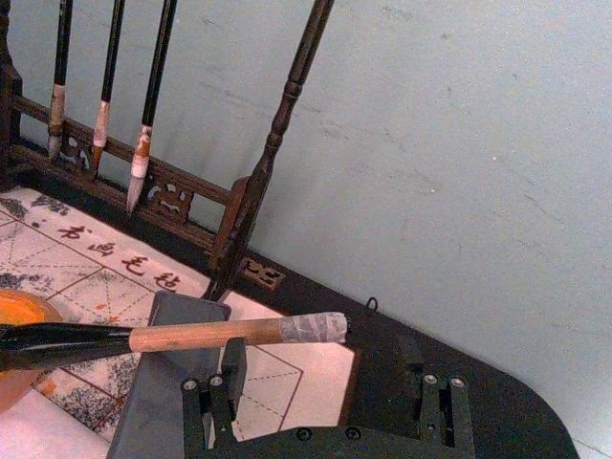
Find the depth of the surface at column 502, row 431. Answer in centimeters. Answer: 33.9 centimeters
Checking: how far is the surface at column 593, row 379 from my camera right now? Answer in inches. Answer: 16.0 inches
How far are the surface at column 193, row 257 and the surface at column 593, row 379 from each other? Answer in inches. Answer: 17.7 inches
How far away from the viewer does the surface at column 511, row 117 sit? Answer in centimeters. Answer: 34.1 centimeters
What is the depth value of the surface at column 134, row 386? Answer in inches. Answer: 7.3 inches
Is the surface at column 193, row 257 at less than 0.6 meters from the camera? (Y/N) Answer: Y
